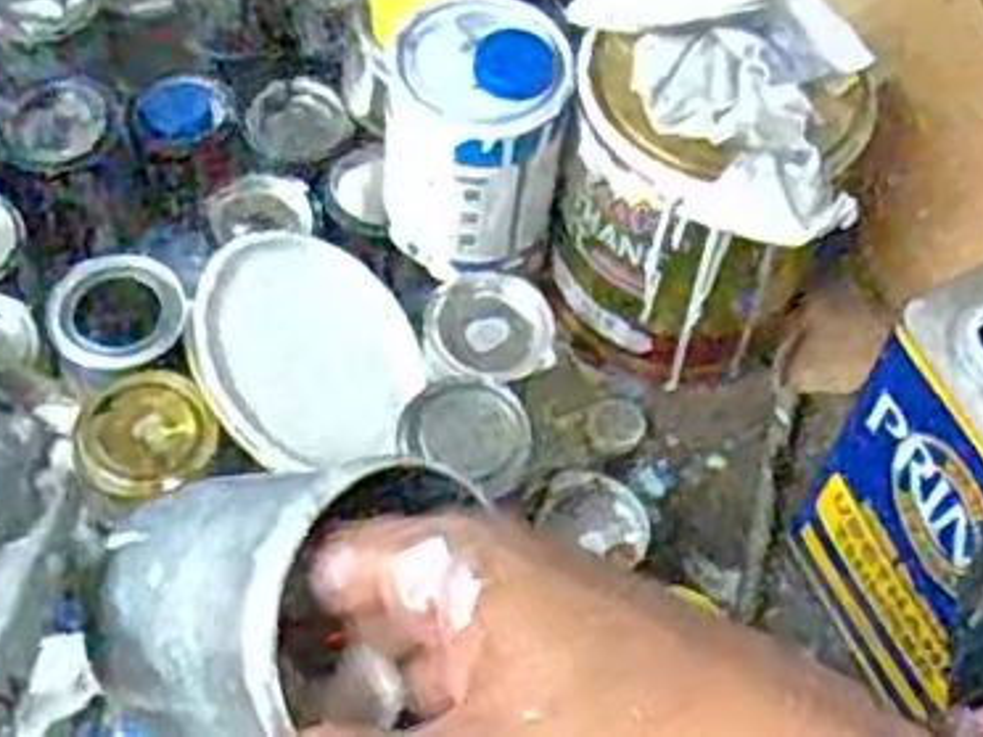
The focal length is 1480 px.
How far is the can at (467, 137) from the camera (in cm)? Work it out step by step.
Opposite edges: (474, 0), (474, 272)
Physical size ≈ 16.5 cm
Size in pixels = 272 - 0 = 272 px
Depth = focal length · physical size / size in pixels = 1480 · 16.5 / 272 = 89.8 cm
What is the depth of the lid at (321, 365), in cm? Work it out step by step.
Opposite edges: (187, 352), (423, 354)
Physical size ≈ 13.3 cm
Size in pixels = √((423 - 187)² + (354 - 352)²) = 236 px
Depth = focal length · physical size / size in pixels = 1480 · 13.3 / 236 = 83.4 cm
